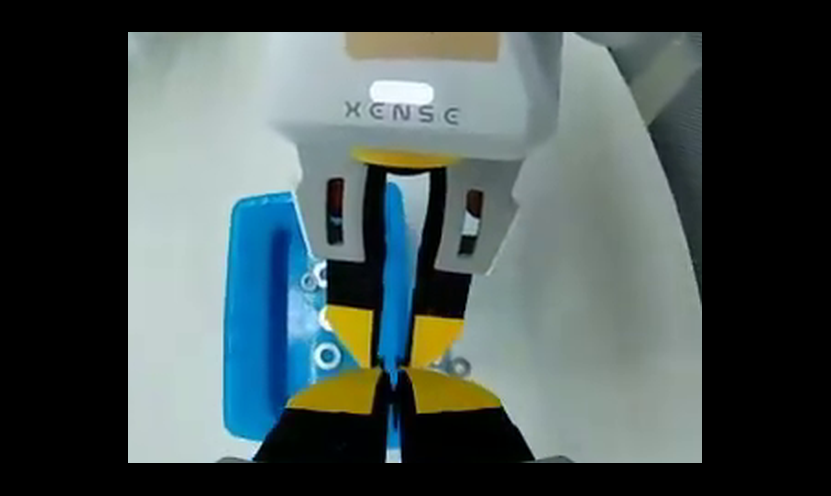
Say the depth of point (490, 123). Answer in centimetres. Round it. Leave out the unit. 6
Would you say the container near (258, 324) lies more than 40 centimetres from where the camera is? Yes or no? no
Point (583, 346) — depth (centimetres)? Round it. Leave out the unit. 26
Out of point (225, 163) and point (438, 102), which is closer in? point (438, 102)
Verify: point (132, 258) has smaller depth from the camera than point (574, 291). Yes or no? no
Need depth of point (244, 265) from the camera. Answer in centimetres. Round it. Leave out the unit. 26
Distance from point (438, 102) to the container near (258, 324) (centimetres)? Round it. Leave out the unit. 25
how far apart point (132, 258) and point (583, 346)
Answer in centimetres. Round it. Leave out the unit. 41
